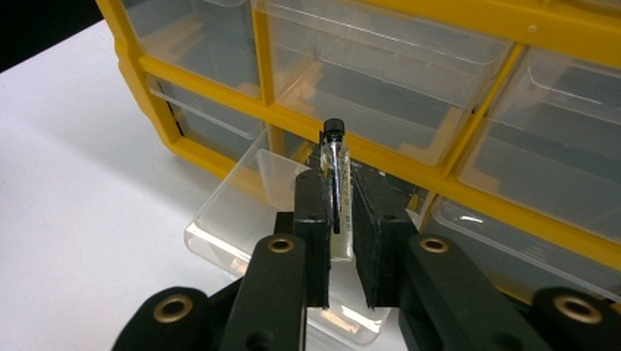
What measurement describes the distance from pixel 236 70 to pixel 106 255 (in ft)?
0.66

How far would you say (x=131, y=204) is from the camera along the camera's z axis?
0.31 metres

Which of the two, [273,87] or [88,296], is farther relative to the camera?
[88,296]

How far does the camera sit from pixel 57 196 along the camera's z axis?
12.29 inches

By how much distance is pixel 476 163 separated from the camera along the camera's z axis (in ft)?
0.54

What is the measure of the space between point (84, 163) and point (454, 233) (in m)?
0.36

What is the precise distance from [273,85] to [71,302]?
236 mm

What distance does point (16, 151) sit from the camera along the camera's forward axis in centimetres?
34.7

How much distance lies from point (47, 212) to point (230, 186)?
0.22 meters

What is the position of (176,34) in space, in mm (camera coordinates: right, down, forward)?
(-90, -95, 214)

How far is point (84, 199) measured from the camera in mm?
310

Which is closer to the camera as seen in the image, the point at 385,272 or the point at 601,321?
the point at 601,321

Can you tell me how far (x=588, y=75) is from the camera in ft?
0.36

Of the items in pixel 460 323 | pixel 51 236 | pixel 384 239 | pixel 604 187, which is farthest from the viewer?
pixel 51 236

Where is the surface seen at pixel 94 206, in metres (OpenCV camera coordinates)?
(-0.208, 0.031, 0.305)

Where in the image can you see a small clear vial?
[336, 190]

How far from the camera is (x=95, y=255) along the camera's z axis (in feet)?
0.91

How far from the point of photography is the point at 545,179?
15.0cm
